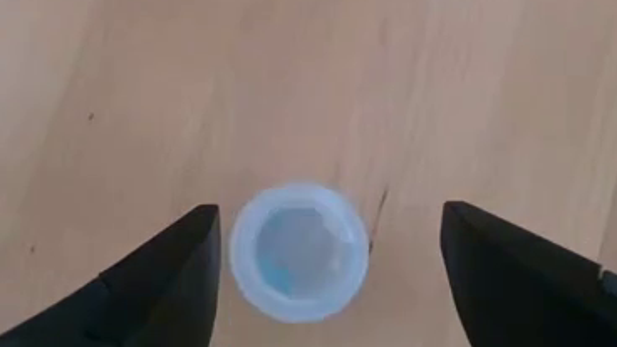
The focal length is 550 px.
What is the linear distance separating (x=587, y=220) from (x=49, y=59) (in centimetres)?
19.4

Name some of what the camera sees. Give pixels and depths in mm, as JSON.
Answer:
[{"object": "planked table", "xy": [5, 42], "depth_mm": 184}]

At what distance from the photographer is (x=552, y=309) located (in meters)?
0.07

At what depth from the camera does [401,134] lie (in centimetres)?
18.9

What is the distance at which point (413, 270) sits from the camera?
18.4 cm

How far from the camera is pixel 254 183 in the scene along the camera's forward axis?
0.604 ft

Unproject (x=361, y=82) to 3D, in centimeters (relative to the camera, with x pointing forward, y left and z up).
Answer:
(19.0, -1.8, 3.2)

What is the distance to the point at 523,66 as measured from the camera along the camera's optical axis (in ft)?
0.64

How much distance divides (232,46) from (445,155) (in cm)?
8.3

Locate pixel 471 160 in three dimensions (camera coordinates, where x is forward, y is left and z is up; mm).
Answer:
(190, -56, 5)

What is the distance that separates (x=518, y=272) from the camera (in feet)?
0.27

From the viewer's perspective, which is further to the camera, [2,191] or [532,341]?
[2,191]

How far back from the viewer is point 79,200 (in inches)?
7.07

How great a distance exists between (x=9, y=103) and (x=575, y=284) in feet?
0.59

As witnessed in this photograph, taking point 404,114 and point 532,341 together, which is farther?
point 404,114

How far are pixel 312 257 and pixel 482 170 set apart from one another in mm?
90

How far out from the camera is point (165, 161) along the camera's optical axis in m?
0.18
